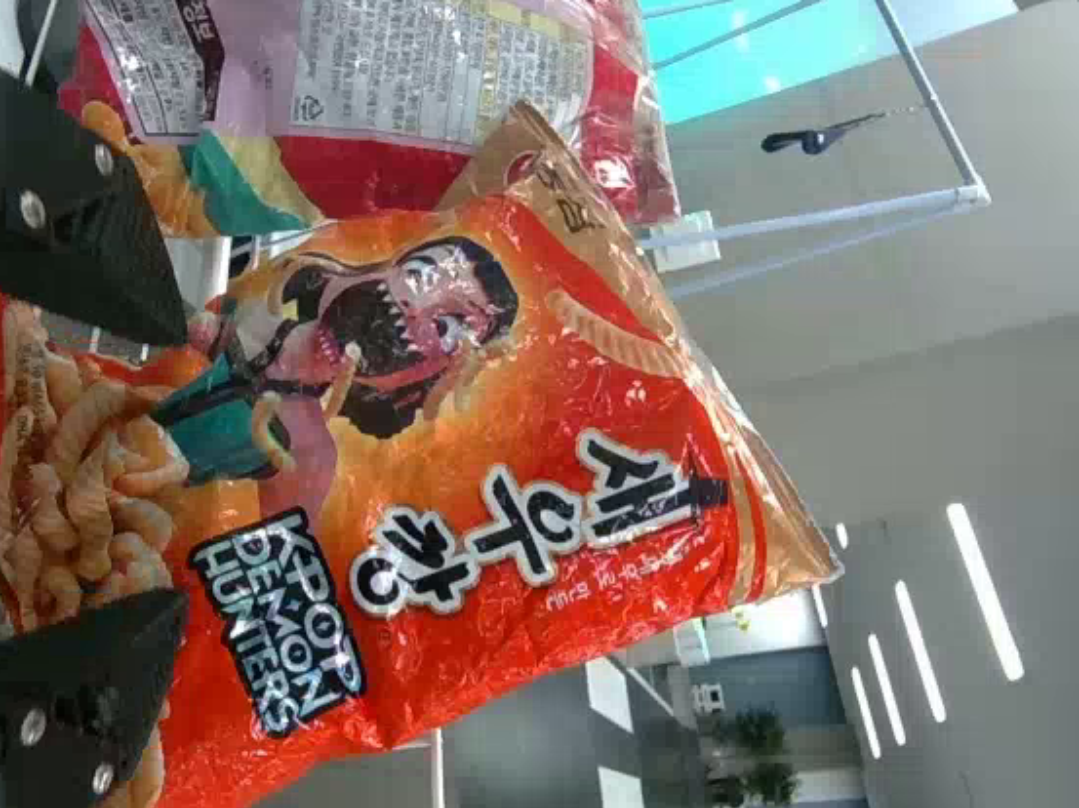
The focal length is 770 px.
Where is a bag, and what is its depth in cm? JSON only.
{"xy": [443, 463], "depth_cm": 19.9}
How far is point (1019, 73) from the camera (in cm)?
132.0
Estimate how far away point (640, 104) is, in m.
0.273
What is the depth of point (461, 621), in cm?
19.8
